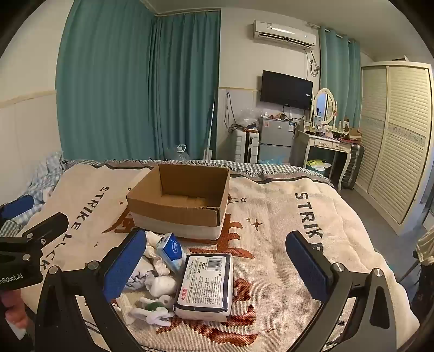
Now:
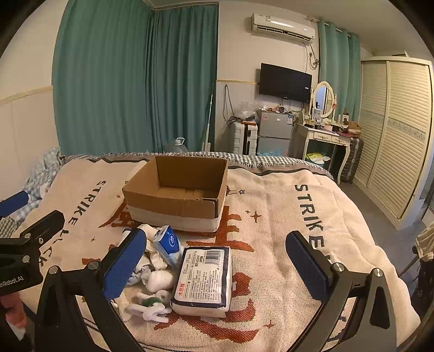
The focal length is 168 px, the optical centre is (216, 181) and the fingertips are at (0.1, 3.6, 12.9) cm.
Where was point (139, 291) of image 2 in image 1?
[142, 296]
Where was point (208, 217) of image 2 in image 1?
[210, 225]
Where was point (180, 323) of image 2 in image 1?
[182, 326]
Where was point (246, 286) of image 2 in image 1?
[246, 292]
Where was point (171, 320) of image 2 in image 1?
[173, 324]
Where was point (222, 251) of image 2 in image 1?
[224, 258]
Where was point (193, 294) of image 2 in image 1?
[195, 299]
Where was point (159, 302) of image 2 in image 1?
[162, 307]
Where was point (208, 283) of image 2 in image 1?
[210, 289]
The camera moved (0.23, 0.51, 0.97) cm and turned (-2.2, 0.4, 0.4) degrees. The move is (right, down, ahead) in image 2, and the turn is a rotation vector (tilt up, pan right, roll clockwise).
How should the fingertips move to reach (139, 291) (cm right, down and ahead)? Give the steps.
Same point in image 1: (142, 296)
Lens distortion: too large to triangulate
Estimated depth ≈ 22.8 cm
Right of the camera ≈ -13.8 cm
Down from the camera ≈ 19.7 cm
Offset = (right, down, depth) - fingertips = (-13.8, 19.7, 22.8) - (0.1, 3.6, 12.9) = (-13.9, 16.1, 9.9) cm
If I closed now, would that point be between the fingertips? no
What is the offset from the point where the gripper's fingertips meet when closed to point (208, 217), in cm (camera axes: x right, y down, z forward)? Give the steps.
Same point in image 1: (210, 225)
Lens distortion: small
Corrected for the turn = (210, 225) rotated by (2.2, -0.4, -0.4) degrees = (209, 218)
Parallax in x = 209 - 208 = 1 px, too small to triangulate
Estimated depth ≈ 32.7 cm
Right of the camera = (x - centre x) · depth / focal length = (208 - 216) · 32.7 / 168 = -1.6 cm
Down from the camera = (y - centre y) · depth / focal length = (217 - 181) · 32.7 / 168 = 7.0 cm
Offset = (right, down, depth) - fingertips = (-1.6, 7.0, 32.7) - (0.1, 3.6, 12.9) = (-1.7, 3.4, 19.8) cm
If I closed now, would that point be between the fingertips? no
